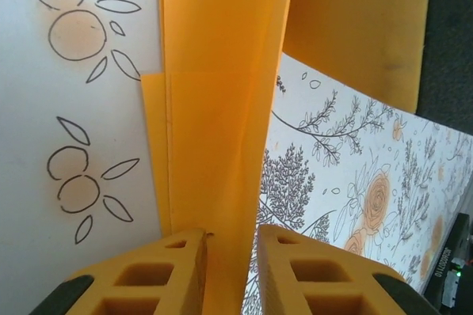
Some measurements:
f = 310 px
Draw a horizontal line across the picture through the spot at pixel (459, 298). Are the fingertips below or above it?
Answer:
above
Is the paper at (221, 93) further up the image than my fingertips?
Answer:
yes
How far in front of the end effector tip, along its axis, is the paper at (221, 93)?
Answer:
11 millimetres
